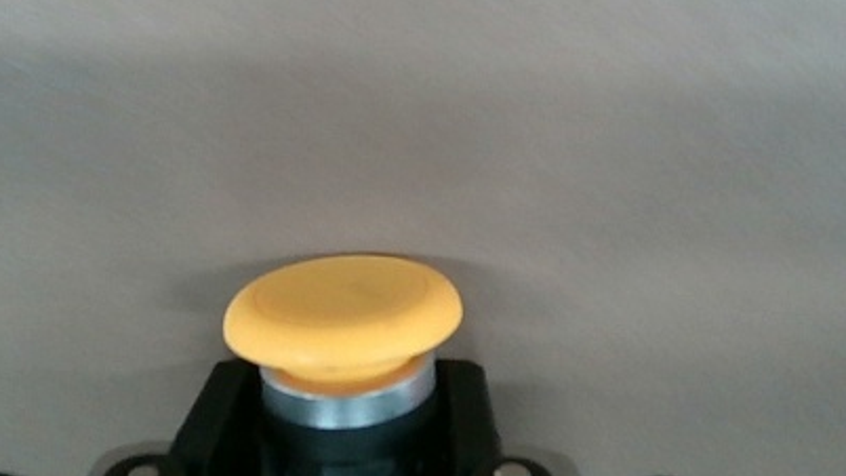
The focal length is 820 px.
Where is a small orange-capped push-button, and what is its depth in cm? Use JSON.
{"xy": [337, 323], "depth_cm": 12.3}
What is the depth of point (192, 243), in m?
0.15
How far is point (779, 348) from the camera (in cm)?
14.9
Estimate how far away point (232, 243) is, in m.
0.15
